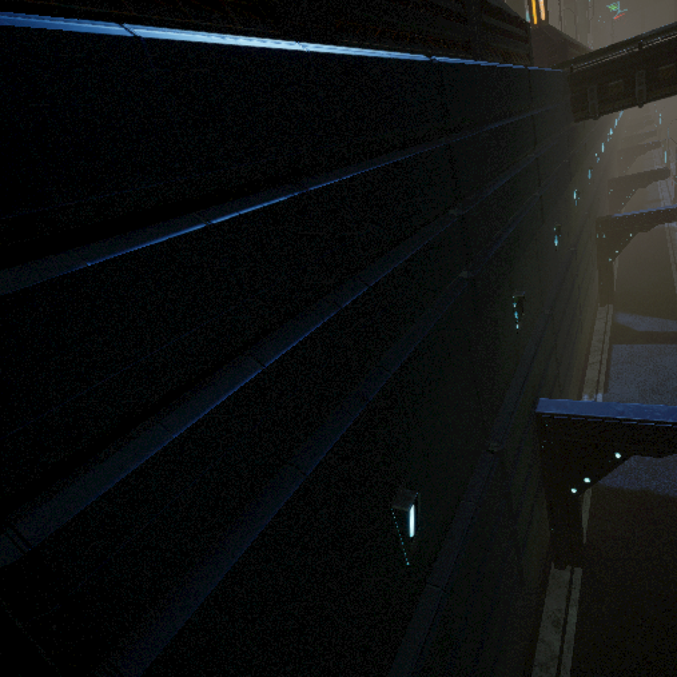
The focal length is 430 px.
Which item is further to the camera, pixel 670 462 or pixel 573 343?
pixel 573 343

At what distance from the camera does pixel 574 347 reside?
1565 centimetres

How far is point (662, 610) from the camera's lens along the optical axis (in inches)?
386

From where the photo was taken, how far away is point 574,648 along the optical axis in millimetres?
9576

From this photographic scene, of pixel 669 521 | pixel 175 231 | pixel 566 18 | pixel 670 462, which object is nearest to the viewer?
pixel 175 231

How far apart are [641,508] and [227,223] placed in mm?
14587

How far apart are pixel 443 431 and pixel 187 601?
4.22m

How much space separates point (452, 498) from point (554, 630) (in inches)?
273

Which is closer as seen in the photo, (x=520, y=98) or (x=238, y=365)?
(x=238, y=365)

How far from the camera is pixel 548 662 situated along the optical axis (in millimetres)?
9447

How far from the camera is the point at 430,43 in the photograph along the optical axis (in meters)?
6.78

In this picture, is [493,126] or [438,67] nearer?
[438,67]

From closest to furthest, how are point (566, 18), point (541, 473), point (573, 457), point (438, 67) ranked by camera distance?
point (438, 67)
point (573, 457)
point (541, 473)
point (566, 18)

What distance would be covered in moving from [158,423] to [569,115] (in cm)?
1798

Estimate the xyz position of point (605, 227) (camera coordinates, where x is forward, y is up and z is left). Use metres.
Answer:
(22.86, 5.79, -13.95)

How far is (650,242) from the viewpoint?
105 feet

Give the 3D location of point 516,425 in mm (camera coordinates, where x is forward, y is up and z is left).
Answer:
(8323, -1689, -3409)

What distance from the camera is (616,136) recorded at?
4787cm

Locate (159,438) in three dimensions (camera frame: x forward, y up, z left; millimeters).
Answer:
(2203, -526, 941)

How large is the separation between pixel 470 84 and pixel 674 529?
12366 mm

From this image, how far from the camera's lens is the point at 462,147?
607 centimetres

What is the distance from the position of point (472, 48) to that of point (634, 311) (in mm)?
20208

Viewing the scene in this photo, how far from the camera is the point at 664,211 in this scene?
2135 centimetres
